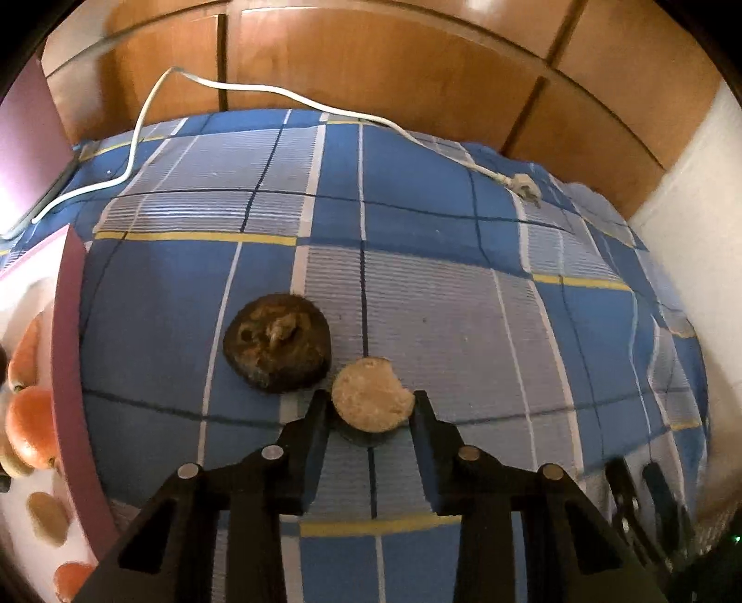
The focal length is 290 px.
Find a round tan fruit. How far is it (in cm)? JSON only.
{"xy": [371, 394], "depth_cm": 10.1}
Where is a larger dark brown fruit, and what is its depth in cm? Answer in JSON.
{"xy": [277, 351], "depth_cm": 10.7}
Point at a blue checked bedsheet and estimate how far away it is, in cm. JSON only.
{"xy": [418, 288], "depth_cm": 16.5}
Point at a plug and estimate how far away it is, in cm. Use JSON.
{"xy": [523, 186], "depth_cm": 23.3}
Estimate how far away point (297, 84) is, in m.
0.233
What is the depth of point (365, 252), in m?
0.169
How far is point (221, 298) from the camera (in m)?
0.136
